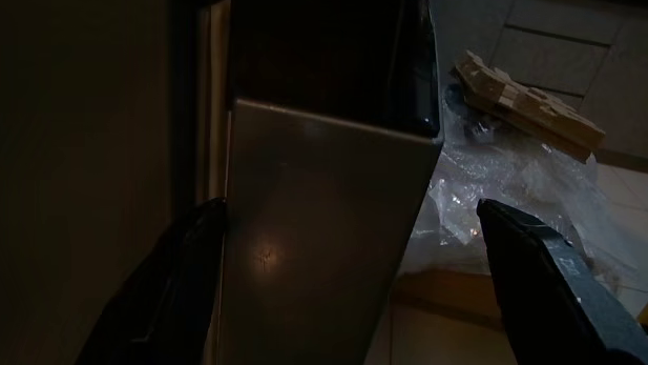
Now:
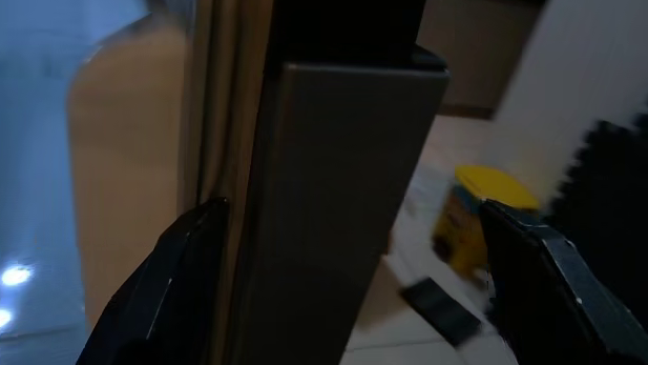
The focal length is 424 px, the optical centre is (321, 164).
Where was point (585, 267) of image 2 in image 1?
on the gripper
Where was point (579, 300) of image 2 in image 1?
on the gripper
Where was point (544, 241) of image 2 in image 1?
on the gripper
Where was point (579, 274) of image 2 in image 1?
on the gripper
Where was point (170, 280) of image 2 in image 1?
on the gripper
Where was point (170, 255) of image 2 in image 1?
on the gripper
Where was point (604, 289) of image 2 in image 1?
on the gripper
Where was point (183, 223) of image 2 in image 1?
on the gripper
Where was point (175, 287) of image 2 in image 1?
on the gripper
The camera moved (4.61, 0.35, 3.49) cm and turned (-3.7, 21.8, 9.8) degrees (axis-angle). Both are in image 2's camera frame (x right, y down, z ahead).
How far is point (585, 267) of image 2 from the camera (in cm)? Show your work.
Same point in image 1: it moves with the camera, so can't triangulate
Depth ≈ 7.7 cm
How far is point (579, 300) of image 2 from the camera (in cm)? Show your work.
Same point in image 1: it moves with the camera, so can't triangulate
Depth ≈ 7.1 cm
